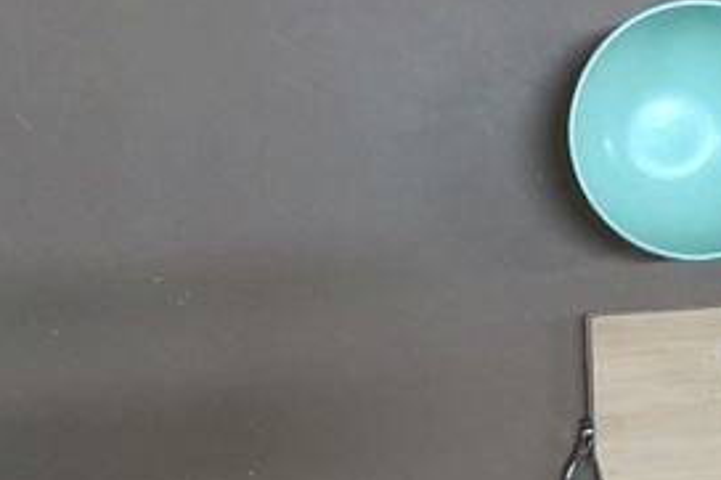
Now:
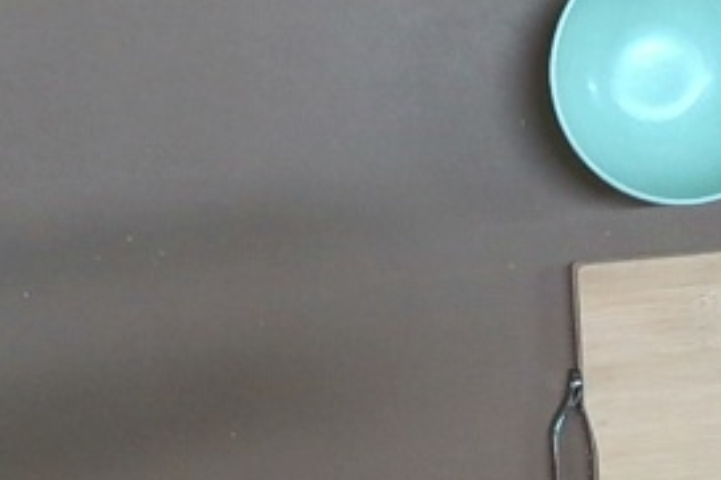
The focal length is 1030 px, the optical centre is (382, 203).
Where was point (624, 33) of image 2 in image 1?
[639, 94]
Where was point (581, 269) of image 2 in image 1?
[595, 320]
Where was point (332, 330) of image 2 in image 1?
[352, 374]
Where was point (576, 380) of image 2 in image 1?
[587, 429]
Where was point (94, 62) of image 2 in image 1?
[130, 109]
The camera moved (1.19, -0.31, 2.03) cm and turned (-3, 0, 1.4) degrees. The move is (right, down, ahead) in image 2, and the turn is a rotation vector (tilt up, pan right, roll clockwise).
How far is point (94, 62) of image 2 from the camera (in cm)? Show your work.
Match in image 1: (130, 109)
Lens distortion: small
Without the rotation = (130, 109) rotated by (3, 0, -1.4) degrees = (126, 61)
Disparity in x = 126 − 94 = 32 px
Pixels from centre = 126 − 382 = -256 px
Depth = (focal length × move right − pixels from centre × move ahead) ÷ disparity = (1030 × 1.19 − (-256) × 2.03) ÷ 32 = (1225.7 − (-519.68)) ÷ 32 = 1745.38 ÷ 32 = 54.5 cm
